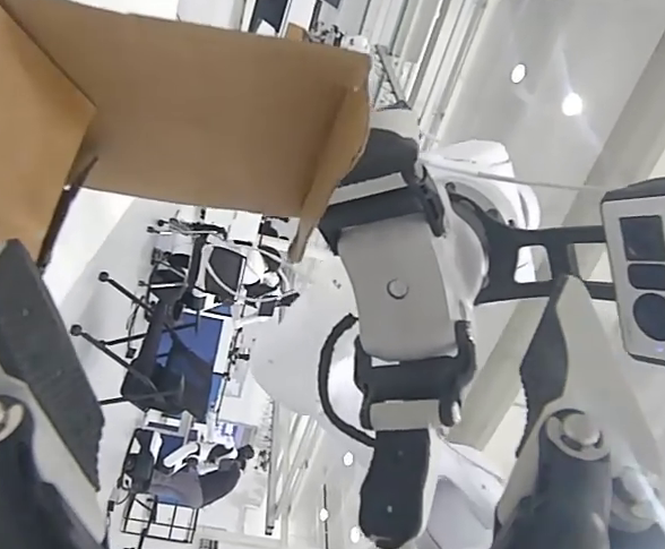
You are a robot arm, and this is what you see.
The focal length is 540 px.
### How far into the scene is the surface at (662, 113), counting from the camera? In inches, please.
Approximately 176.8 in.

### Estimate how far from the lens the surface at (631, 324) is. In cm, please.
Approximately 20.7 cm.

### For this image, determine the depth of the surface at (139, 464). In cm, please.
Approximately 472.0 cm.

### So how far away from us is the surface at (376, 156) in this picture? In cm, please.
Approximately 18.6 cm.

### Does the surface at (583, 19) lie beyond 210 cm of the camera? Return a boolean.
True

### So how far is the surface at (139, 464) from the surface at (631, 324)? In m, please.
Approximately 5.150 m.

